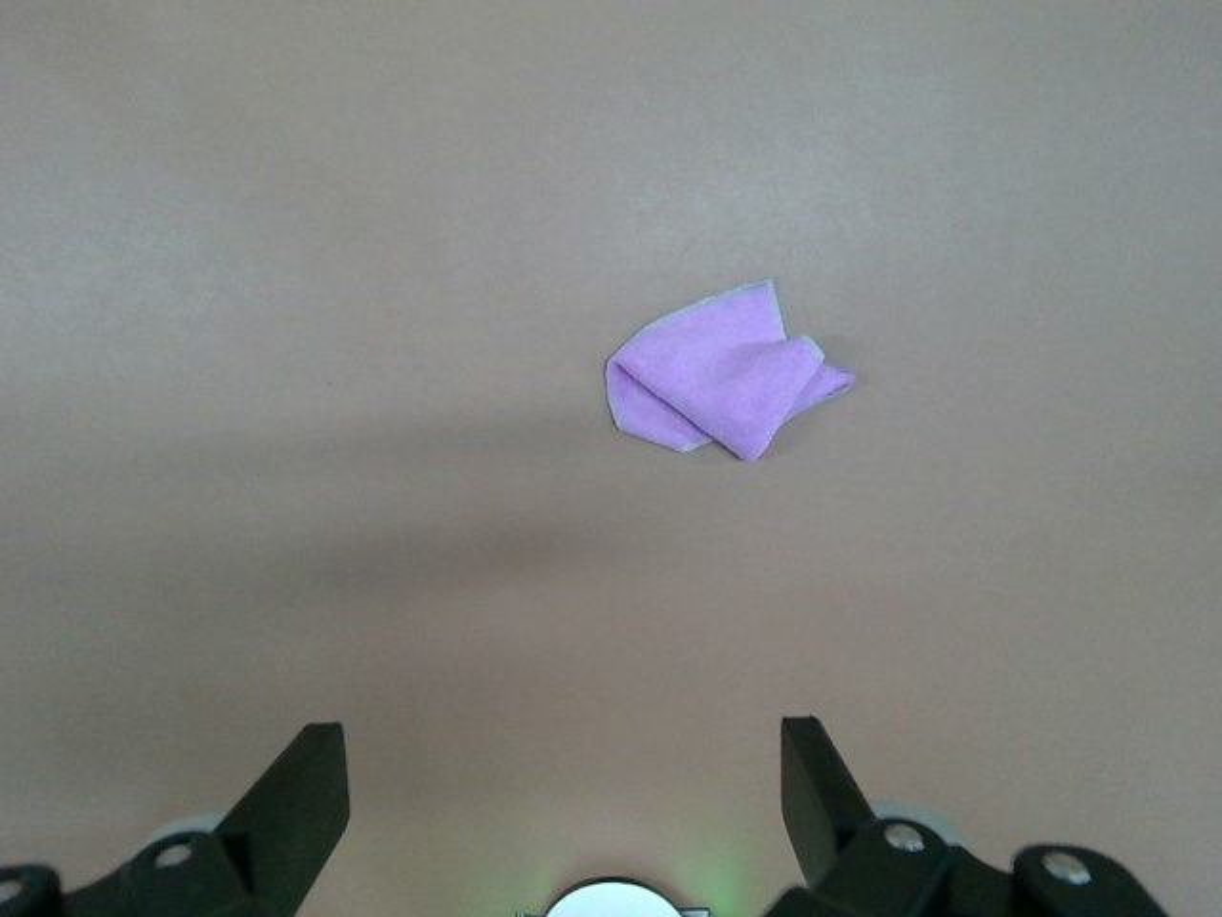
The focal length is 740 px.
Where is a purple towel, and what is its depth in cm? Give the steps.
Location: (715, 371)
Endpoints: (641, 436), (784, 330)
Size in the image = sqrt((784 - 641)^2 + (436 - 330)^2) = 178 px
Real size: about 14.3 cm
Depth = focal length * real size / size in the image = 740 * 14.3 / 178 = 59.4 cm
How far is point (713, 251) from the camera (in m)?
0.585
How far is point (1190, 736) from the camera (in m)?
0.662
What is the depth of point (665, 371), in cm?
58.8
